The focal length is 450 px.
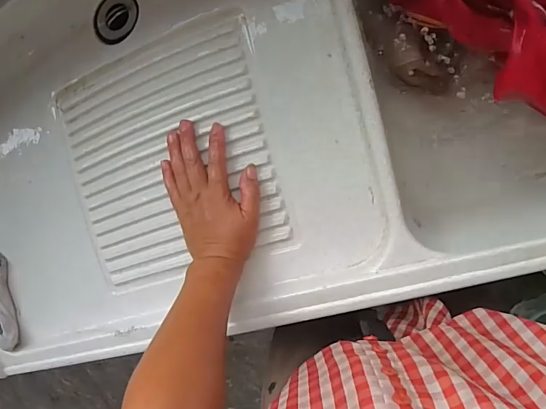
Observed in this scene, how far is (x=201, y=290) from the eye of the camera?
1.360 ft

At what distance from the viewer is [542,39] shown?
28.4 cm

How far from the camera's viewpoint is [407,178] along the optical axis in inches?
21.92

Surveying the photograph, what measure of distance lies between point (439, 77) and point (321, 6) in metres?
0.170

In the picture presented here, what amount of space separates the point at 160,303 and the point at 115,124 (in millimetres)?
228

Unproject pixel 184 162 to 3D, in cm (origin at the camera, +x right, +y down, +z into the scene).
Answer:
(-9.8, -4.8, 48.5)

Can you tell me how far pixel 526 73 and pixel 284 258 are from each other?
1.047ft

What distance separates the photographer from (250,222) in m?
0.470

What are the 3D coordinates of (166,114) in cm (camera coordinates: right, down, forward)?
(-12.5, -10.6, 49.8)

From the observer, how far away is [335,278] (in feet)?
1.569

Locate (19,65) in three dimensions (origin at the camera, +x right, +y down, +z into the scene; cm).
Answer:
(-37.1, -21.1, 54.2)

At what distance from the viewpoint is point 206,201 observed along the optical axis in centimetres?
47.3

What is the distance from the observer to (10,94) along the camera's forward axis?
557 millimetres

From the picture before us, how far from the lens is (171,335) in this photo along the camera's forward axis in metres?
0.367

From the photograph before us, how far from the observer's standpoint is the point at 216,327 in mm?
399
